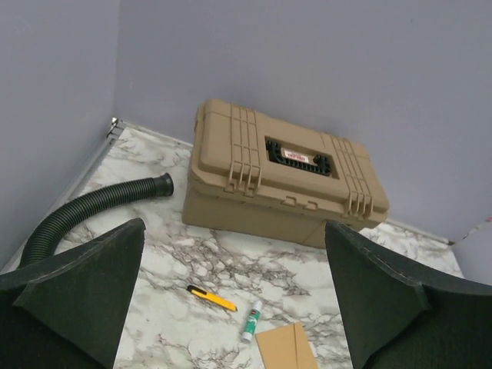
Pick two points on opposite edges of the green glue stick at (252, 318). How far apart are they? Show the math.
Real size ≈ 8.4 cm
Edges: (245, 341), (259, 301)
Apparent size = √((259 − 245)² + (341 − 301)²) = 42 px
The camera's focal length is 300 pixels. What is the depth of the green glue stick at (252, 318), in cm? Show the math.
Distance = focal length × real size / apparent size = 300 × 8.4 / 42 = 60.0 cm
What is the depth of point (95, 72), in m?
0.63
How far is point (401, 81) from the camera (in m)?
0.70
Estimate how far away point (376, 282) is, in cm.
9.3
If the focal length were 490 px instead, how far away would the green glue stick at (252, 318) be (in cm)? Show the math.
Distance = focal length × real size / apparent size = 490 × 8.4 / 42 = 98.0 cm
